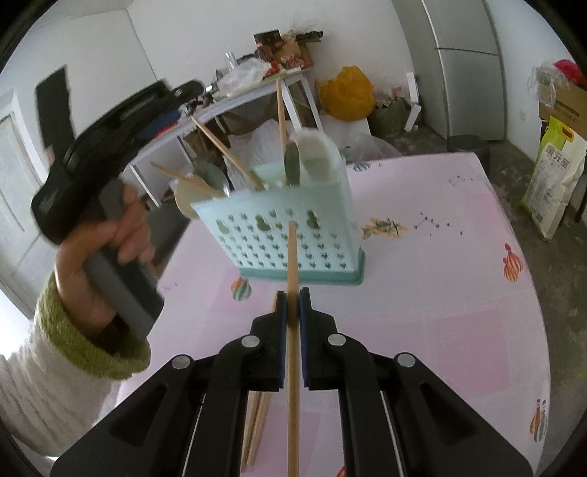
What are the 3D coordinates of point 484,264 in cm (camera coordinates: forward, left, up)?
(20.8, -24.7, -2.8)

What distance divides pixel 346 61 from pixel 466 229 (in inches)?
76.83

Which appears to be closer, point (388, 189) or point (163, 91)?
point (163, 91)

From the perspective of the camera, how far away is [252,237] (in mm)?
270

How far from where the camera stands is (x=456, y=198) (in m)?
0.301

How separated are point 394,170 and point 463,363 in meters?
0.384

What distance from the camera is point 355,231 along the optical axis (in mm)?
252

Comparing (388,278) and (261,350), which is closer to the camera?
(261,350)

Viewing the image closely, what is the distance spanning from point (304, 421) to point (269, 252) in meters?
0.202

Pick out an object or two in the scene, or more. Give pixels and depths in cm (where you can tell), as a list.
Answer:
- pink table [422,294]: 22.6 cm
- green-cuffed white sleeve [55,373]
- pale green star-punched utensil basket [327,235]: 22.9 cm
- white cup [316,154]: 22.1 cm

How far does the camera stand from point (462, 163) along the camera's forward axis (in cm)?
35.5

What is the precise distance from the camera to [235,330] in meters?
0.283

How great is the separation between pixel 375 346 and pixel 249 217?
0.195 meters

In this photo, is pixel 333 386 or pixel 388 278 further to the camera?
pixel 388 278

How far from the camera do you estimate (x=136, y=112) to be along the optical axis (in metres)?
0.098

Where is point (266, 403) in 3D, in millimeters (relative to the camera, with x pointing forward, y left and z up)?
(198, 26, -173)

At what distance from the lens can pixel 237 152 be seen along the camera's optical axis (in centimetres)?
140.1

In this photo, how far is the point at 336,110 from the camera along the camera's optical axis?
1.436 meters
